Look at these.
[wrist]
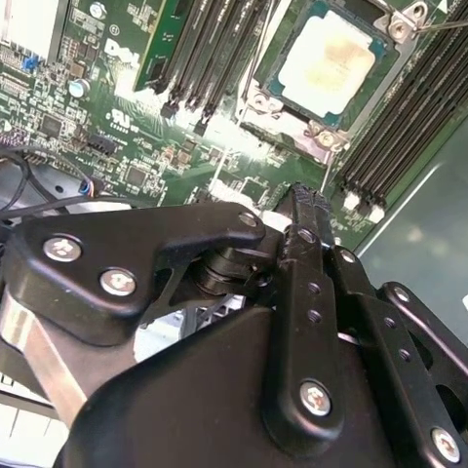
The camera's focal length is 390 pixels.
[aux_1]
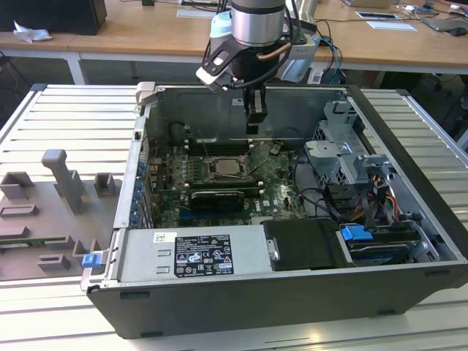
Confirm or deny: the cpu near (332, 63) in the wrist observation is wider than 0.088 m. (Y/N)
N.
